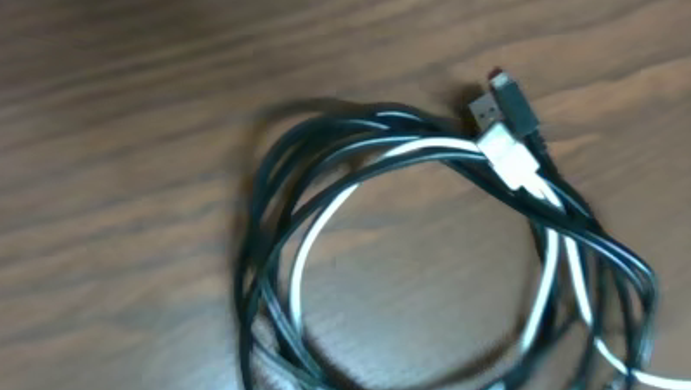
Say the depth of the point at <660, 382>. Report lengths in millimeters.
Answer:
around 246 millimeters
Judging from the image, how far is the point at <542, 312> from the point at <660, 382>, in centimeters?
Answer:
around 7.6 centimeters
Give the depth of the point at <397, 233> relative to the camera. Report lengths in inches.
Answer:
around 8.8 inches
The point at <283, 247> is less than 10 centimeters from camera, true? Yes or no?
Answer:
no
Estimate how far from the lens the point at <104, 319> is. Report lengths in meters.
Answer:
around 0.205 meters
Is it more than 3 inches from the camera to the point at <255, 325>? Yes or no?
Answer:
yes
